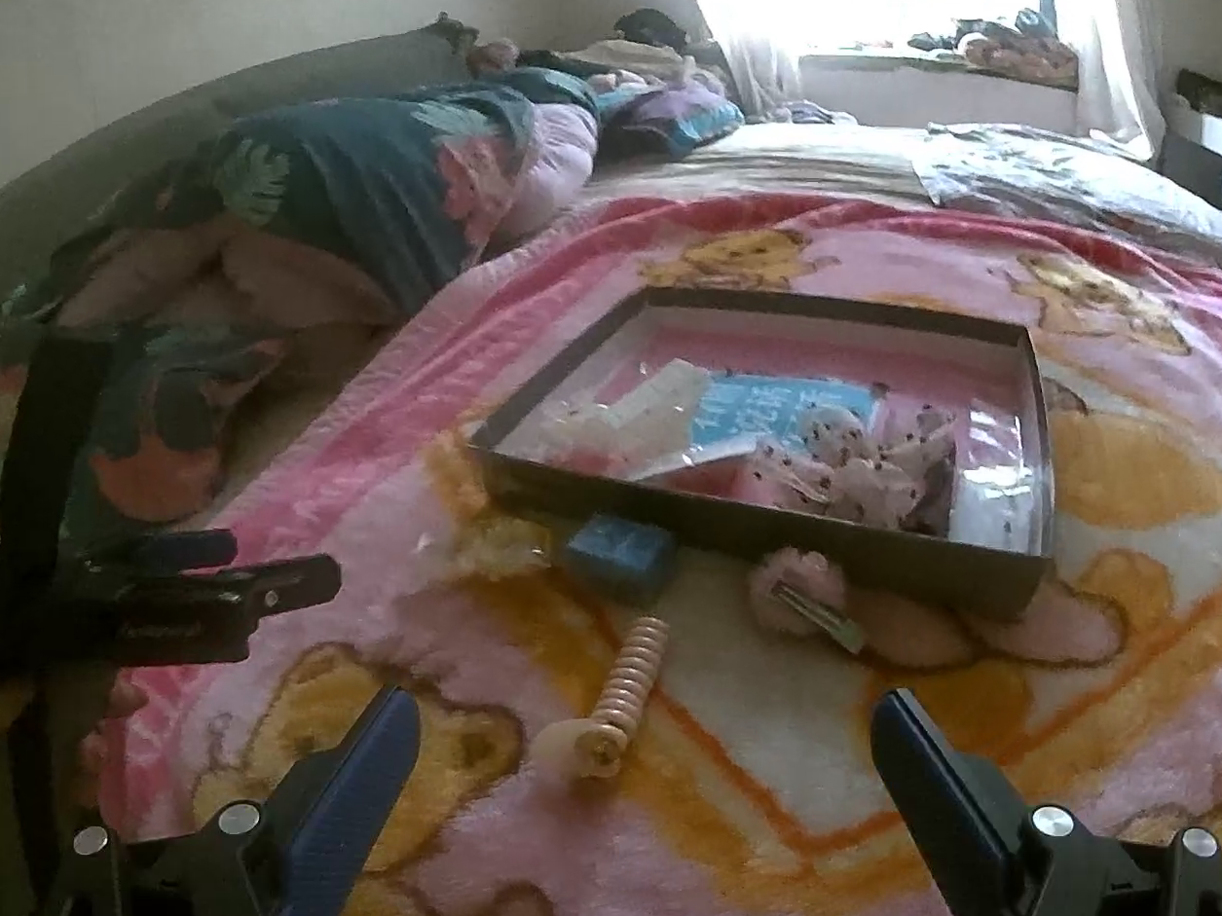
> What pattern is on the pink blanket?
It has yellow cartoon bears on it.
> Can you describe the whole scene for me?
A bed is covered with a pink and yellow blanket, and a shallow dark-rimmed box holding small packaged items and spotted fabric sits on it. In front of the box are a small blue block, a fluffy pink clip and a beige ridged object, with gripper jaws at the bottom of the view. Rumpled dark floral bedding lies to the left, and a bright window with pale curtains is at the back.
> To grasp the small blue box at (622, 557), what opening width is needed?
About 5.1 centimetres.
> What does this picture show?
It shows a gripper's view of a bed with a colorful blanket, on which an open shallow box and a few small objects are lying.
